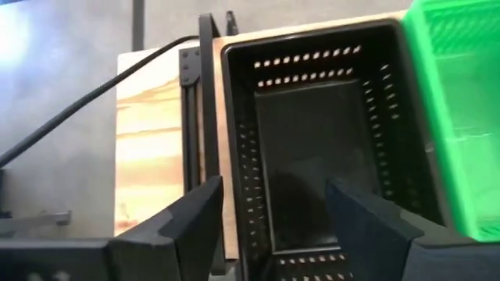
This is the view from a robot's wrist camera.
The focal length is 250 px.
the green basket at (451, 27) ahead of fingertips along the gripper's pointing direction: 11.4 cm.
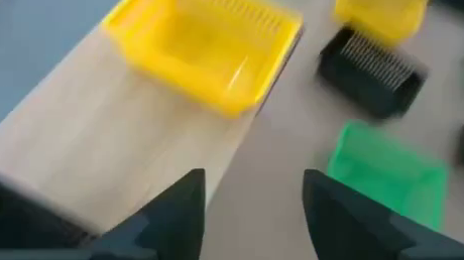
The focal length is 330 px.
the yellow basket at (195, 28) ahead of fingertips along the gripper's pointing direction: 29.1 cm.
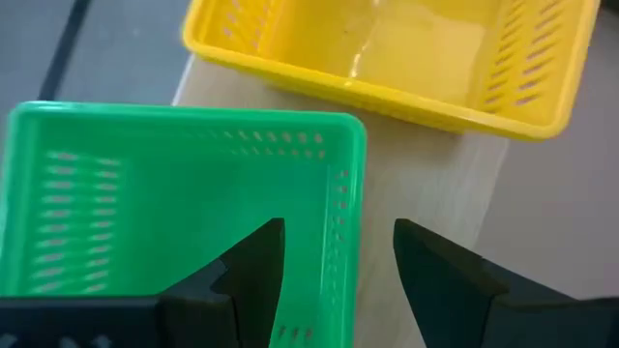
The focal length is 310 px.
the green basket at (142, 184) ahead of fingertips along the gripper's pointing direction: 8.6 cm.
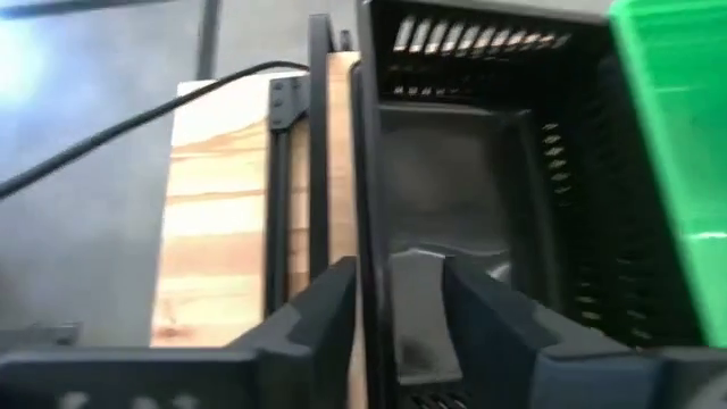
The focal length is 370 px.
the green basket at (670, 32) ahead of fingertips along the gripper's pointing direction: 10.8 cm.
